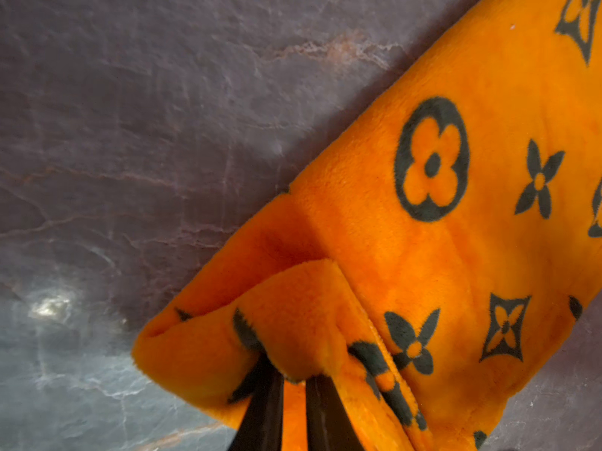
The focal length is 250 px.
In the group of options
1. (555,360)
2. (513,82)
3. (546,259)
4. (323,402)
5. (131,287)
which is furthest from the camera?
(555,360)

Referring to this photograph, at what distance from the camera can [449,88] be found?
116mm

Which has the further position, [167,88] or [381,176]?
[381,176]

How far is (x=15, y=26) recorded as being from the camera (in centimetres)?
6.8

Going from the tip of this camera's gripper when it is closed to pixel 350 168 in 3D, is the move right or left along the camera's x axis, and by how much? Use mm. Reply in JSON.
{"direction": "right", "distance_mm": 22}

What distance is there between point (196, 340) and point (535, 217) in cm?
21.0

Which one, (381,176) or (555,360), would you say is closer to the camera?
(381,176)

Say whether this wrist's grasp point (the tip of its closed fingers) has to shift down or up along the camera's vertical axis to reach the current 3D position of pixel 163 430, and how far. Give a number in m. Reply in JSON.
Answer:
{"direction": "down", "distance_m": 0.036}

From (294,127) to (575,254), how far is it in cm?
24.2

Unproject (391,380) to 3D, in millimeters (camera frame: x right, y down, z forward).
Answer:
(40, 65, 115)

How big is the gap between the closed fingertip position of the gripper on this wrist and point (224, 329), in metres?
0.03

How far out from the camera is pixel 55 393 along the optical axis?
92 mm

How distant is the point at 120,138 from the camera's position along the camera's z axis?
0.08 meters

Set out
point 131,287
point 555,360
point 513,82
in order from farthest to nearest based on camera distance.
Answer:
point 555,360, point 513,82, point 131,287

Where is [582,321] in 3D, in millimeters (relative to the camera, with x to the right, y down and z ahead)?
(303, 97, 279)

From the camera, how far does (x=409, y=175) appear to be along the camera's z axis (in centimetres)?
11.7

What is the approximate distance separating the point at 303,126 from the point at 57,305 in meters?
0.11

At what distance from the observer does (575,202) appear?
184 millimetres

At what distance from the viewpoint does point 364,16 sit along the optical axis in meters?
0.11

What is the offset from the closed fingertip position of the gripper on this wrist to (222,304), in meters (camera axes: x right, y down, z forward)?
(-0.028, -0.021, 0.001)

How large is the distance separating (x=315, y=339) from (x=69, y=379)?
0.308ft

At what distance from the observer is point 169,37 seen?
83 mm

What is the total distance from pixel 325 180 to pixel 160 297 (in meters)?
0.08

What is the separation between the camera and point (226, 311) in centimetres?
8.5

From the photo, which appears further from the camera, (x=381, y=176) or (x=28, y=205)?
(x=381, y=176)

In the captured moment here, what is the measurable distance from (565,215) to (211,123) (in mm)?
240

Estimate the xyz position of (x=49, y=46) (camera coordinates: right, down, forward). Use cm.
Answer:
(-7.4, -4.9, 7.2)
